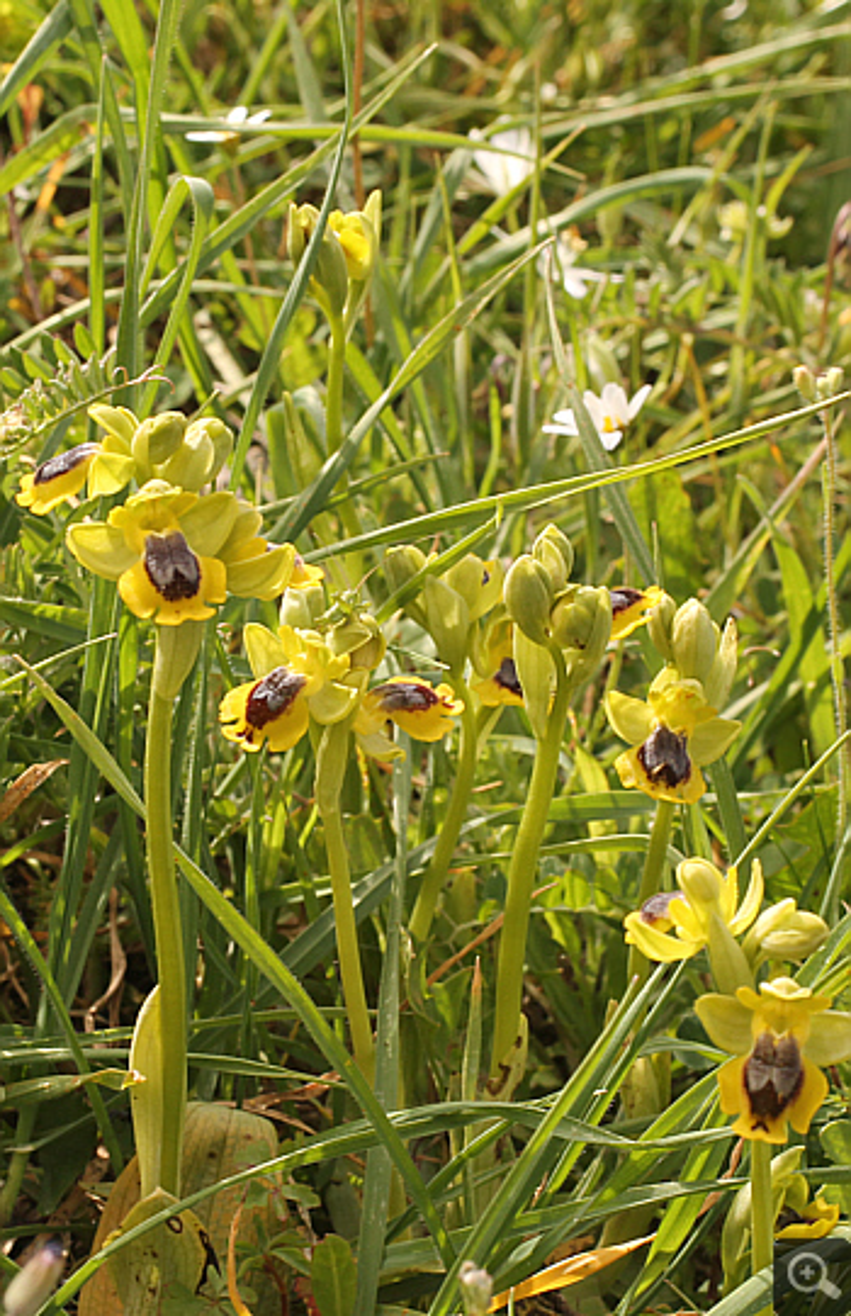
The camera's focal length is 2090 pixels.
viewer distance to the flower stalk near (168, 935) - 242 millimetres
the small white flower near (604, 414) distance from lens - 356 millimetres
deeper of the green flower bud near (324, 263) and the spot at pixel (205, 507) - the green flower bud near (324, 263)
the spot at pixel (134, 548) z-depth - 230 millimetres
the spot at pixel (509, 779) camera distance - 327 millimetres
